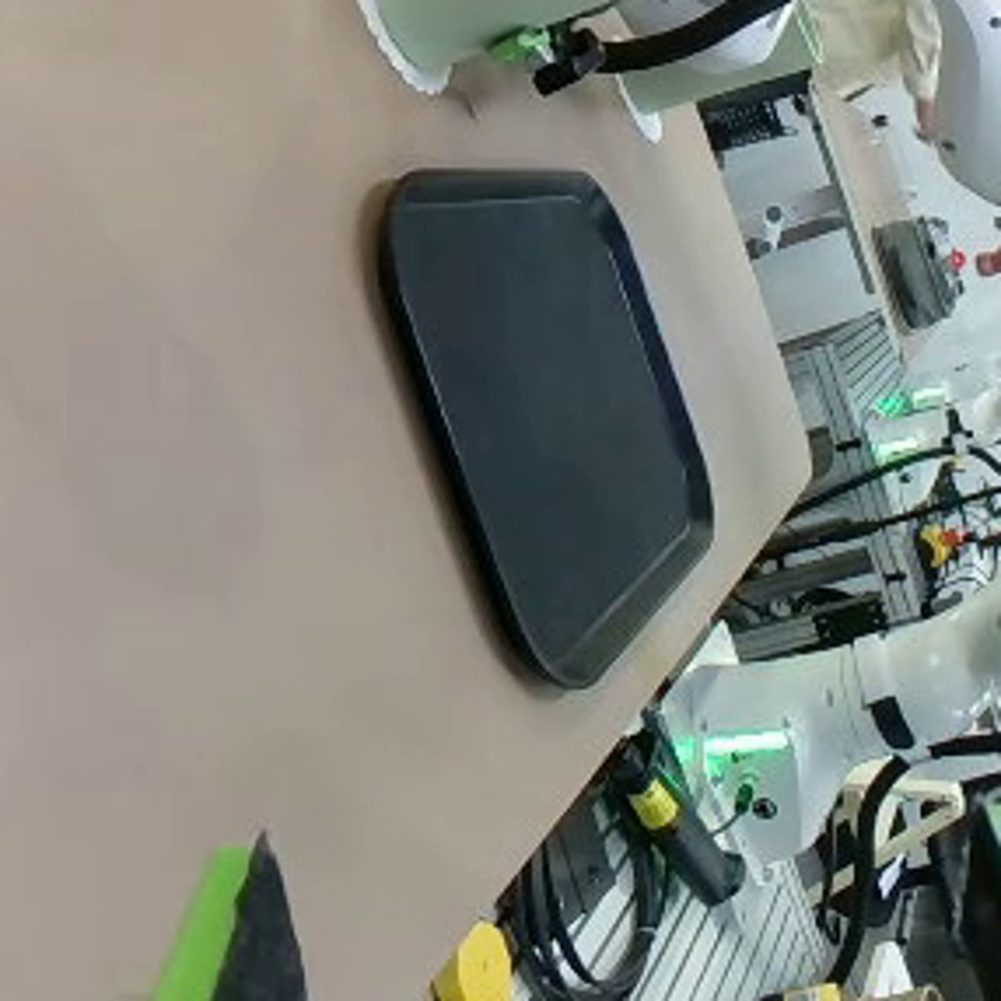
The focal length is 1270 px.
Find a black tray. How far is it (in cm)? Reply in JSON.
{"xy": [512, 278], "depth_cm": 74.0}
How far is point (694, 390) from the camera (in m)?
1.013
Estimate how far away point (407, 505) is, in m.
0.536
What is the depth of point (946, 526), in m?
2.379
